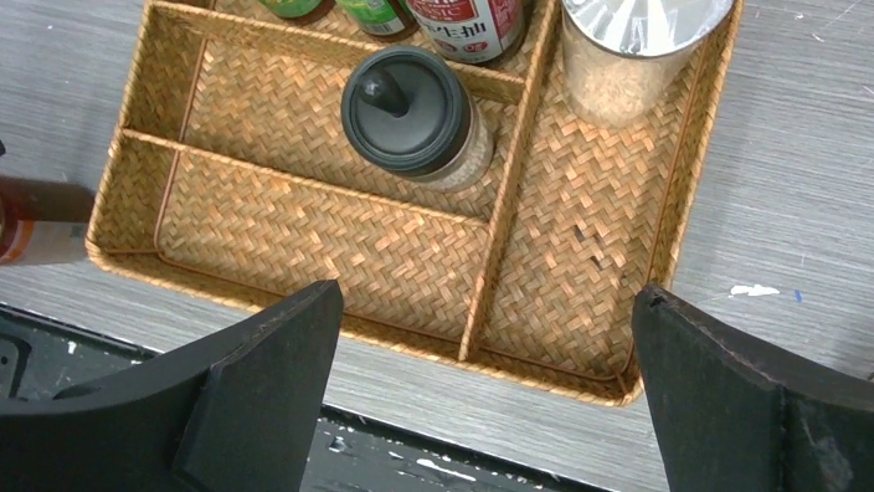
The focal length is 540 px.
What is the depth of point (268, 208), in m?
0.384
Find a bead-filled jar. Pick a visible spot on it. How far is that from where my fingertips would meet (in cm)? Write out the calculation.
Where the fingertips would meet: at (481, 295), depth: about 14.9 cm
Bead-filled jar: at (416, 129), depth: about 25.6 cm
Ahead = object depth - fingertip depth = 25.6 - 14.9 = 10.7 cm
Right of the fingertips: about -3.3 cm
Down from the fingertips: about -6.6 cm
Straight-line distance = sqrt(ahead^2 + right^2 + down^2) = sqrt(10.7^2 + (-3.3)^2 + (-6.6)^2) = 13.0 cm
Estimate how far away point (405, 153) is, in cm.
25.9
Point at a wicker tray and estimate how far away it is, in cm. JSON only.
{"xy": [292, 198], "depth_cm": 38.2}
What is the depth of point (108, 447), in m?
0.061
